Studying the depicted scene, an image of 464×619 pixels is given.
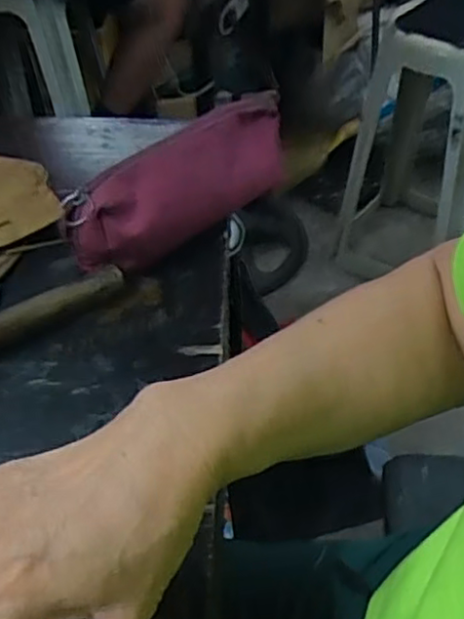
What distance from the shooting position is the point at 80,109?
2087mm

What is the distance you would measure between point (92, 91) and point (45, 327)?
5.632ft

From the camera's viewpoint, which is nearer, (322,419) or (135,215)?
(322,419)

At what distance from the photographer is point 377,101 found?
4.682ft

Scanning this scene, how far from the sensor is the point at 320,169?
6.335 ft

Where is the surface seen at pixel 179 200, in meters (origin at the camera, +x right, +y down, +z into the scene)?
(-0.039, -0.082, 0.545)

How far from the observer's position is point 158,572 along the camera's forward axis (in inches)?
10.06

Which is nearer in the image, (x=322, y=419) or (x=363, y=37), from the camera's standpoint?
(x=322, y=419)

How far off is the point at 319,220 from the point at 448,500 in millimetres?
1333

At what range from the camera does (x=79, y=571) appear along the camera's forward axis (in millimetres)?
243

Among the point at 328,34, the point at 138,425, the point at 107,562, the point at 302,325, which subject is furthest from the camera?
the point at 328,34

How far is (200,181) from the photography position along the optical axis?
1.847 ft

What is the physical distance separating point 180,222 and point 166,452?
11.98 inches

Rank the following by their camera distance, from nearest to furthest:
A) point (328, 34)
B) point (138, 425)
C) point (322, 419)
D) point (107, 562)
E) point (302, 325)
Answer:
point (107, 562) → point (138, 425) → point (322, 419) → point (302, 325) → point (328, 34)

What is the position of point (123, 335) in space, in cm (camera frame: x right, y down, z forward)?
(-7.8, 2.1, 48.4)

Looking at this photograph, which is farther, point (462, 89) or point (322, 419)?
point (462, 89)

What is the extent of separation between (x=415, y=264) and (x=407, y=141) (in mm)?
1608

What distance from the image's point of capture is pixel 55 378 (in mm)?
454

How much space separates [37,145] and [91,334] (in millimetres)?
283

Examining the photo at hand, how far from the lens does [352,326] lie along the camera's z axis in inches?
13.19

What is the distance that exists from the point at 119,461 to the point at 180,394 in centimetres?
4.1

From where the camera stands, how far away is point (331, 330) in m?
0.333

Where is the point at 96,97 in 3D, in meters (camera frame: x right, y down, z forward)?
(-0.384, -0.592, 2.080)
